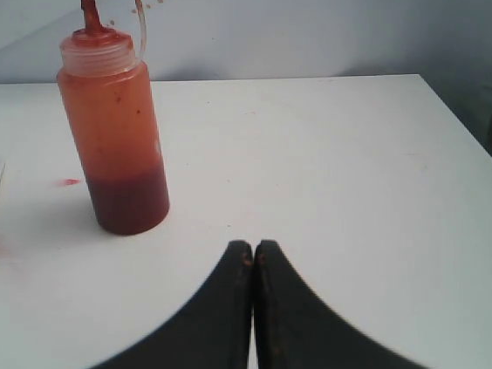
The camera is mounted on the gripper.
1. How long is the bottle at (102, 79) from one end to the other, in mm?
198 mm
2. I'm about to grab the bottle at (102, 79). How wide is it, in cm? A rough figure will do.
7 cm
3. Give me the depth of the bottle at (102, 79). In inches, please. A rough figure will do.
13 in
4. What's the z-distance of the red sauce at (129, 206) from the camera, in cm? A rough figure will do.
38 cm
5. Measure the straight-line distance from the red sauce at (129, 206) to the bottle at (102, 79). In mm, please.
117 mm
